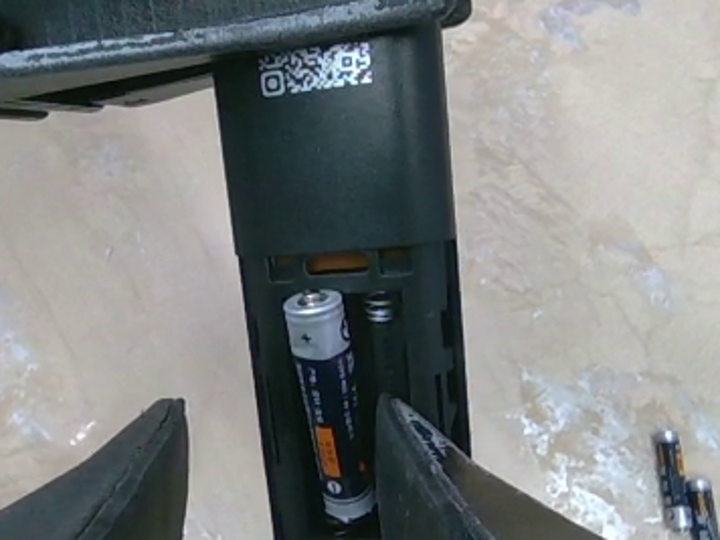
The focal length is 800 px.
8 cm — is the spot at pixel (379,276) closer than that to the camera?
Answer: no
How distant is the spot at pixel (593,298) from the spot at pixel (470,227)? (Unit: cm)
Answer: approximately 7.0 cm
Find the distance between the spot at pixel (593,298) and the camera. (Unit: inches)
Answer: approximately 15.6 in
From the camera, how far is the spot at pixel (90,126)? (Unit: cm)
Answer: approximately 46.5 cm
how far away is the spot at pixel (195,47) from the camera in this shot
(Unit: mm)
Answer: approximately 122 mm
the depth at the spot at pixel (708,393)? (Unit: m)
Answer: approximately 0.375 m
